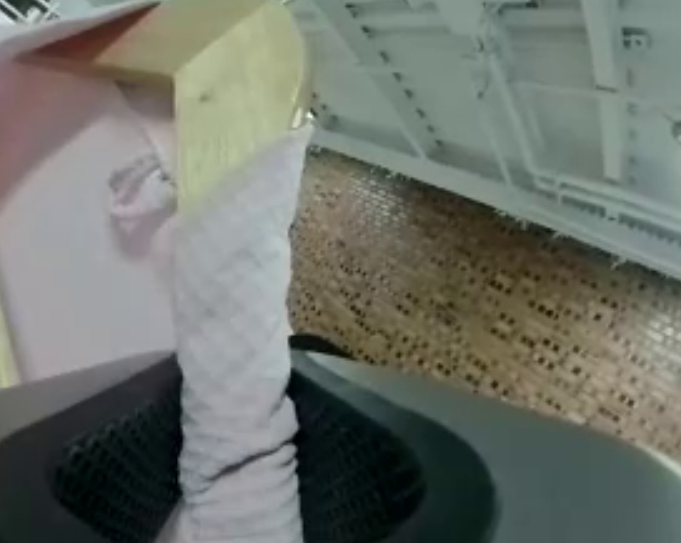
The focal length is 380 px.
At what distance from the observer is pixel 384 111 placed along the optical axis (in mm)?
3592

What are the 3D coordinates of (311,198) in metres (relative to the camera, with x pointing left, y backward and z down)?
(0.311, -4.196, -0.806)

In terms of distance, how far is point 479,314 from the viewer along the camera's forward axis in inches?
111.61

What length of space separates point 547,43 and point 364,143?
2.502 m

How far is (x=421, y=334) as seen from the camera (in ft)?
9.855

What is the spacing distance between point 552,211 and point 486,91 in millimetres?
1148

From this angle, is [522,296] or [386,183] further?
[386,183]

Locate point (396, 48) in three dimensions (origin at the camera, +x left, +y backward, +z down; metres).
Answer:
(-0.481, -2.492, -1.600)

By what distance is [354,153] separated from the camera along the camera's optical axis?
408.2 cm

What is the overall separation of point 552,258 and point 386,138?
2.051 m

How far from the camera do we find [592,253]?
2534mm

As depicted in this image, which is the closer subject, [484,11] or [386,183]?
[484,11]

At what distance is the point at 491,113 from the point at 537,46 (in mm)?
491

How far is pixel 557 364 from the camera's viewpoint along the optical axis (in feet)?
8.002

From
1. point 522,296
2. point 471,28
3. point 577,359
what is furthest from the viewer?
point 522,296

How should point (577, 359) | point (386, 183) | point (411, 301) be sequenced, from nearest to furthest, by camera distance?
point (577, 359) → point (411, 301) → point (386, 183)

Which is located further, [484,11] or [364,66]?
[364,66]

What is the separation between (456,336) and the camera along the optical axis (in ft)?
9.390

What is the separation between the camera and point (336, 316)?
346.3 centimetres

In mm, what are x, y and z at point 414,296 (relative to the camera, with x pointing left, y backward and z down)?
(-592, -3154, 207)

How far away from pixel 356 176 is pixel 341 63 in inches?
48.04

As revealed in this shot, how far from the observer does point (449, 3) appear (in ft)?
4.654

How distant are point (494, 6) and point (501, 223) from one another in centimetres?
185.7
